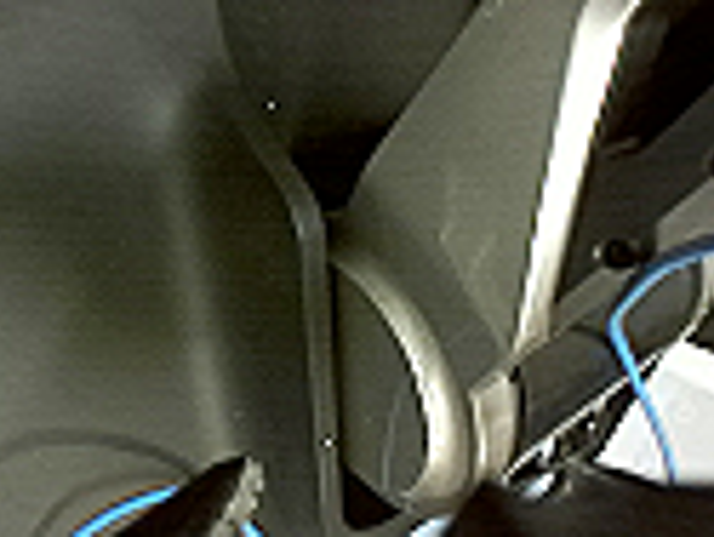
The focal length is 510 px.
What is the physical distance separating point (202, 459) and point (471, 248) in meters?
0.143

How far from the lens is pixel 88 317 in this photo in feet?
0.559

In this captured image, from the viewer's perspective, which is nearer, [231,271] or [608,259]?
[608,259]

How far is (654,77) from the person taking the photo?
0.136m

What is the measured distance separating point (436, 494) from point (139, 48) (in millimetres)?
182

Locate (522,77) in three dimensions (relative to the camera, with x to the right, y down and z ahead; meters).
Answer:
(0.041, -0.048, 0.133)

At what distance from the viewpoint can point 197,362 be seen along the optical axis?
197 mm

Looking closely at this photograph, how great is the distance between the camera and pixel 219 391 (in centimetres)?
20.3

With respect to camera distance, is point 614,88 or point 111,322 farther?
point 111,322

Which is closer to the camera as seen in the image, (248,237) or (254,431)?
(248,237)

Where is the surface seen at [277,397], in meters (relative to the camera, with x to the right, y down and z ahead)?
(-0.032, 0.051, 0.199)

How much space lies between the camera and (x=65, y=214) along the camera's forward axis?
0.160 metres

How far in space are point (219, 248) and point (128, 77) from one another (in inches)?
2.53

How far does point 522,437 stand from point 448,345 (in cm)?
4.8

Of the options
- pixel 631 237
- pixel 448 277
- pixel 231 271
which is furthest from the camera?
pixel 231 271

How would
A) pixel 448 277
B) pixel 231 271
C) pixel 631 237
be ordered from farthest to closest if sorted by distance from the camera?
pixel 231 271 → pixel 448 277 → pixel 631 237

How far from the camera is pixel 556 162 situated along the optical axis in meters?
0.131

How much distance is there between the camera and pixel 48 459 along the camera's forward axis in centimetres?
17.0

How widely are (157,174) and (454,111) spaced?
0.102 m

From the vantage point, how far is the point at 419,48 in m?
0.269

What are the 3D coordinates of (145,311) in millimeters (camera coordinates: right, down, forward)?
(-78, 16, 182)

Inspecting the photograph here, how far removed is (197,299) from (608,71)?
0.147 meters

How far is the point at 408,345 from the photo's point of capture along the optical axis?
163mm
